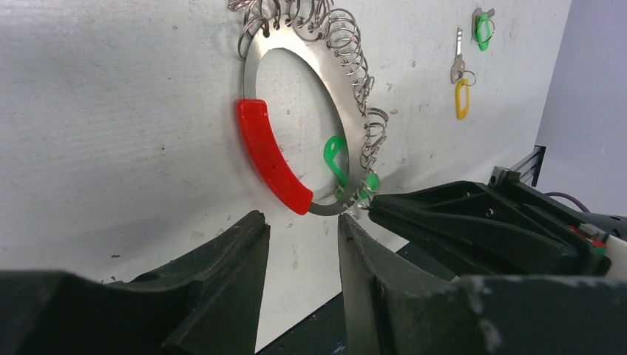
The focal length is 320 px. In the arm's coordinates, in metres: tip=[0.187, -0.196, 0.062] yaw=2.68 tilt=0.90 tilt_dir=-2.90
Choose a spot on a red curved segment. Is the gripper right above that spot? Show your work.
Red curved segment: pixel (294, 195)
Spot straight below the gripper: (238, 186)
Gap right in the picture: about 0.029 m
Gap up in the picture: about -0.009 m
Picture right, in the arm's axes = (cos(yaw), sin(yaw)) = (cos(2.68), sin(2.68)) = (-0.895, 0.445)
Picture up, in the arm's axes = (-sin(yaw), cos(yaw)) = (-0.445, -0.895)
Move = gap right * picture right + gap up * picture up = 0.029 * (-0.895, 0.445) + (-0.009) * (-0.445, -0.895) = (-0.022, 0.021) m
Goal = tip + move = (0.187, -0.196) + (-0.022, 0.021) = (0.165, -0.175) m
Distance to move = sqrt((-0.022)^2 + 0.021^2) = 0.030 m
Lined up (within 0.02 m)? 0.030 >= 0.02, so no
